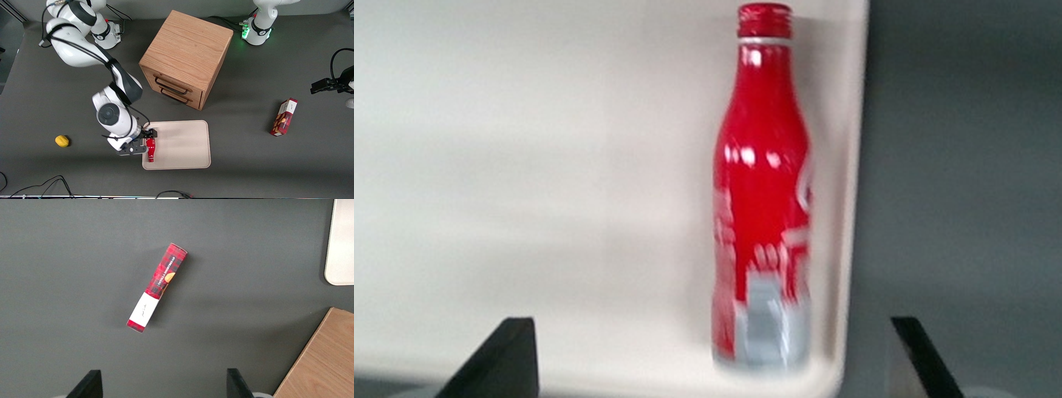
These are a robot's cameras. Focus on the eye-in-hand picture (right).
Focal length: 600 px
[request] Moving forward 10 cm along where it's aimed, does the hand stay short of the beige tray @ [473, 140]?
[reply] Yep.
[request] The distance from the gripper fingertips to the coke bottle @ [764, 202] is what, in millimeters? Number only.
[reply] 157
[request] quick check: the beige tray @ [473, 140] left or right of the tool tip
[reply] left
